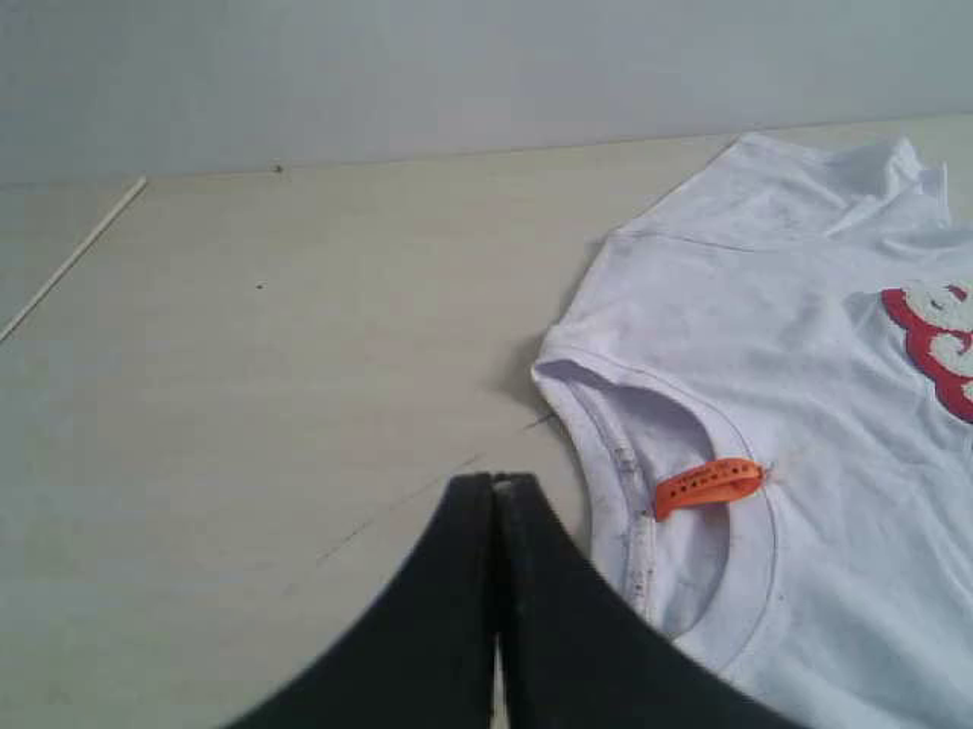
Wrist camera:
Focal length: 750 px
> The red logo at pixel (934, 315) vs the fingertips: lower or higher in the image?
In the image, the red logo at pixel (934, 315) appears higher than the fingertips.
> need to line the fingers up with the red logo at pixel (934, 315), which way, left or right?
The answer is right.
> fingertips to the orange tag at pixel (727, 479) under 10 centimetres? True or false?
False
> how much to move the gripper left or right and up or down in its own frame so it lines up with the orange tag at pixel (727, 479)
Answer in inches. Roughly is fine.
Go 4 inches right and 4 inches down.
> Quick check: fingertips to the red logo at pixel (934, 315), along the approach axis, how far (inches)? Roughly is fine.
11 inches ahead.
